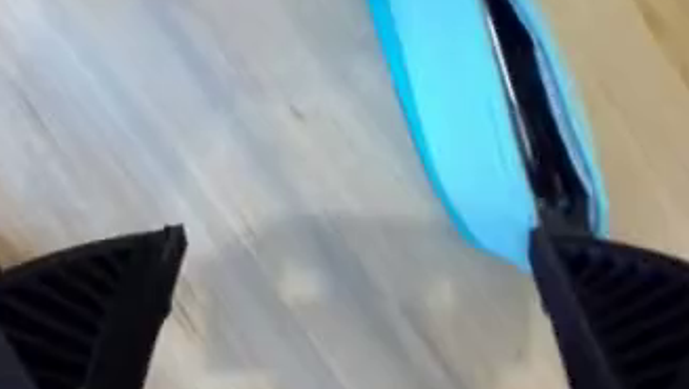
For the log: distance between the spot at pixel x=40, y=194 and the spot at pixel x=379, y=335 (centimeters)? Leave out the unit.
22.0
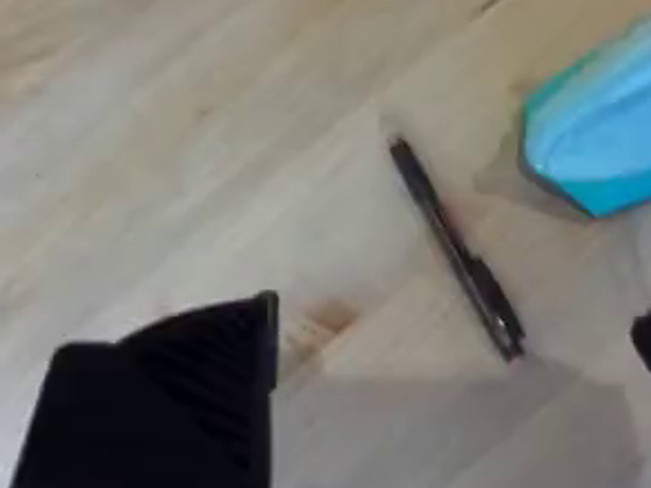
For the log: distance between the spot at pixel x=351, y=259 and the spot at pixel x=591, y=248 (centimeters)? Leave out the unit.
12.4
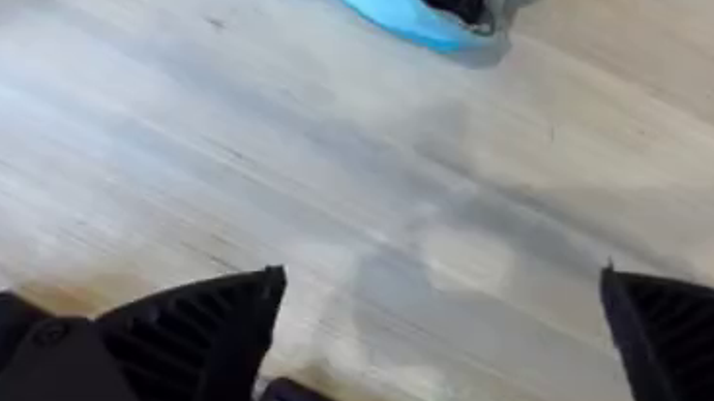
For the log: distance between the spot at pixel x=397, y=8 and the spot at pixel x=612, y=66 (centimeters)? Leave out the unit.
13.2
